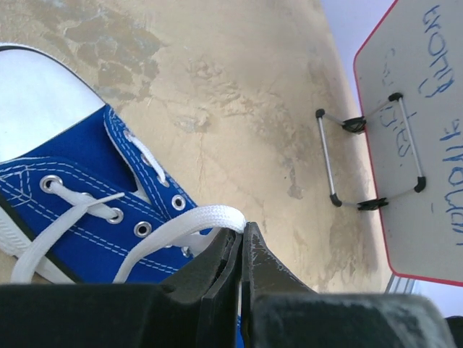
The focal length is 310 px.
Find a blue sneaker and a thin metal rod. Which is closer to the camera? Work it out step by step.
Blue sneaker: at (67, 191), depth ≈ 15.5 cm
Thin metal rod: at (401, 103), depth ≈ 47.1 cm
Comparison: 15.5 < 47.1
Closer: blue sneaker
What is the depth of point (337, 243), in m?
0.456
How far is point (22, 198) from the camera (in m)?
0.148
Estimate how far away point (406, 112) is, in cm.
46.6
